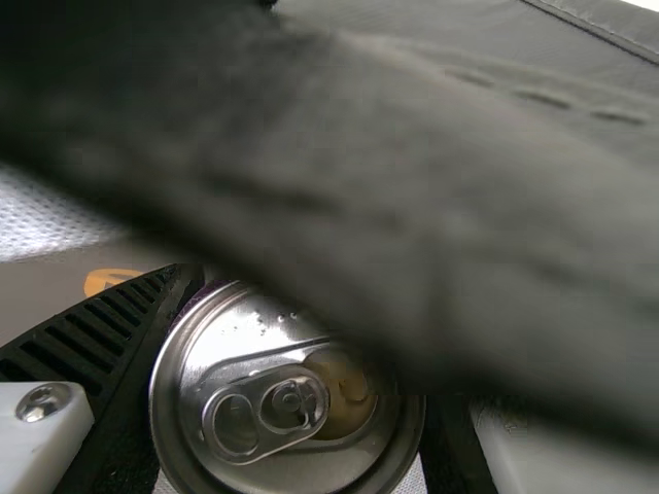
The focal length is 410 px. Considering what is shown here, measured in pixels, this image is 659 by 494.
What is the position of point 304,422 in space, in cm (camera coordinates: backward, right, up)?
(-8.0, -0.5, -3.5)

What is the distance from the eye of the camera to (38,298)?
23.7 cm

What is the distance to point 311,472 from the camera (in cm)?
8.0

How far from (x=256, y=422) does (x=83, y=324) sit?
4.2cm

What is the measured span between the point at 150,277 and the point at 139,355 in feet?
0.092

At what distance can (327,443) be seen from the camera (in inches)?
3.22

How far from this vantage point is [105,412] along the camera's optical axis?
0.069 metres

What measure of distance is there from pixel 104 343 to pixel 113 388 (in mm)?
14

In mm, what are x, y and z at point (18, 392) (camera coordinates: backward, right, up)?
(-63, -49, -23)

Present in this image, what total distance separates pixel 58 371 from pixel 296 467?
4.9 cm

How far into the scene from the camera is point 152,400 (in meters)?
0.078

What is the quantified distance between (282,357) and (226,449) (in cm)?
2.0

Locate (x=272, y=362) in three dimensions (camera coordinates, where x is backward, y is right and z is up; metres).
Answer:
(-0.085, -0.012, -0.024)

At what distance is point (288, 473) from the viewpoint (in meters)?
0.079

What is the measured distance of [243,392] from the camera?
0.079 m

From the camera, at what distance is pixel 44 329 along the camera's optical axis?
0.263 feet

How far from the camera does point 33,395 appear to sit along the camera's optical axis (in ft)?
0.208

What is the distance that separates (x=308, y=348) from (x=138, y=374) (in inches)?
1.34
